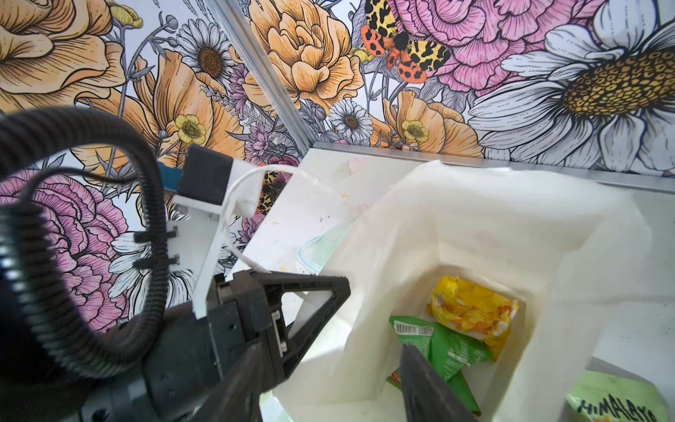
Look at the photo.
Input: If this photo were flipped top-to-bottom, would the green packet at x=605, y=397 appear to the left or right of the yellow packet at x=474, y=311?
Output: Right.
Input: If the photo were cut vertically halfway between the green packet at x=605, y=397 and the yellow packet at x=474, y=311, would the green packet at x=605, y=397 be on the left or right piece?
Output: Right.
